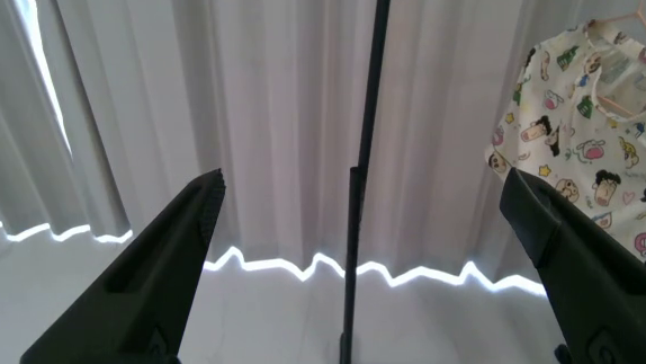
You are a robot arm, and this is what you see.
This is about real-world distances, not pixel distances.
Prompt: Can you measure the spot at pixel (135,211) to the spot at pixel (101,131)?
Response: 1.2 feet

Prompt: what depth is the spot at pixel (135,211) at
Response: 5.0 feet

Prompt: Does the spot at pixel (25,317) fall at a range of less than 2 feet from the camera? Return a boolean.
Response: false

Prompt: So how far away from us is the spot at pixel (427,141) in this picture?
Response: 4.1 feet

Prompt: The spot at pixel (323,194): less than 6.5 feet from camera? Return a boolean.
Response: true

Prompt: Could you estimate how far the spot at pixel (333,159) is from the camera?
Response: 4.4 feet

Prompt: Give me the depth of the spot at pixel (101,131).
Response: 4.4 feet

